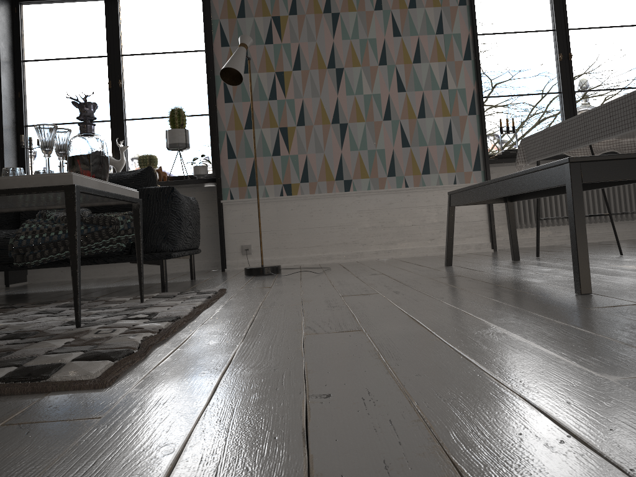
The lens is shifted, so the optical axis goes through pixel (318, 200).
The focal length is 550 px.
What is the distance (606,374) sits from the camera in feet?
2.92

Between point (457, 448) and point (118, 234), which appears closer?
point (457, 448)

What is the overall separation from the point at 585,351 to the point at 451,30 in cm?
425

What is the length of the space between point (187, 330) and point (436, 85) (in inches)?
148

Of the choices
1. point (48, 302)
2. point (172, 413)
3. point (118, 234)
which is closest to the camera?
point (172, 413)

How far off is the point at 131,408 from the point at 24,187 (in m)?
1.12

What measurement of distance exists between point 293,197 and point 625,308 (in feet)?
11.1

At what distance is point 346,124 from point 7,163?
2.90 m

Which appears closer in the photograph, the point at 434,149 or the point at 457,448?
the point at 457,448

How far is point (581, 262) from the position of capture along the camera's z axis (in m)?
1.79

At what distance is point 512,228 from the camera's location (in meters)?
3.39

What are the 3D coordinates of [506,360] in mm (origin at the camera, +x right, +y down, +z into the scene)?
(349, 296, 1018)

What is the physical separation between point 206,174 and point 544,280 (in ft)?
10.2

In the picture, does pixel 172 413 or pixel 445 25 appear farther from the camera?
pixel 445 25

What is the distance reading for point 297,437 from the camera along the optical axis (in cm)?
71

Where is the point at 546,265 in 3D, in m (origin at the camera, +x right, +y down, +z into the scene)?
(1.23, 0.35, 2.96)

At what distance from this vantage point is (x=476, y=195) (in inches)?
113

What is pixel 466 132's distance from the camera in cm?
479

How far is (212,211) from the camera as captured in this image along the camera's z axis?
4.96 meters

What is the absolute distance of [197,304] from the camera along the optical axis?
6.99ft

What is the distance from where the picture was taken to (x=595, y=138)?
8.97ft

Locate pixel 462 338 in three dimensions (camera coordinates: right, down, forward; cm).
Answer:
(33, 31, 124)

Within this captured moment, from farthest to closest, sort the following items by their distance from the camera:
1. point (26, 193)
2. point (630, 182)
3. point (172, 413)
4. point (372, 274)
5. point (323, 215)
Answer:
point (323, 215)
point (372, 274)
point (630, 182)
point (26, 193)
point (172, 413)
